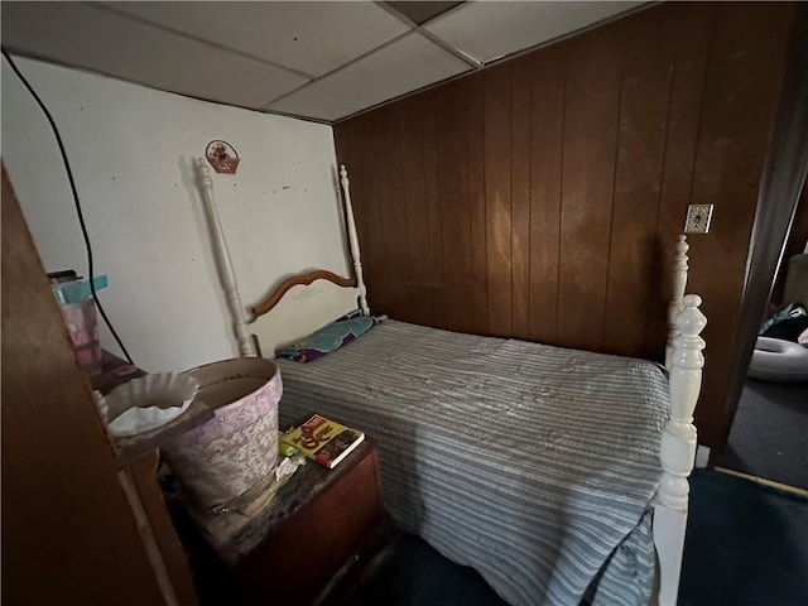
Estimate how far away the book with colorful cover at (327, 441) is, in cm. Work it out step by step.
Edge pixels: (280, 443), (364, 434)
Actual size ~ 24.2 cm
Size in pixels = sqrt((364 - 280)**2 + (443 - 434)**2) = 84 px
Focal length ~ 350 px
Distance = focal length * actual size / size in pixels = 350 * 24.2 / 84 = 100.8 cm
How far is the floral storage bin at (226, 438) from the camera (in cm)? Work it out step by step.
Edge pixels: (221, 360), (221, 505)
Actual size ~ 32.2 cm
Size in pixels = 505 - 360 = 145 px
Distance = focal length * actual size / size in pixels = 350 * 32.2 / 145 = 77.7 cm
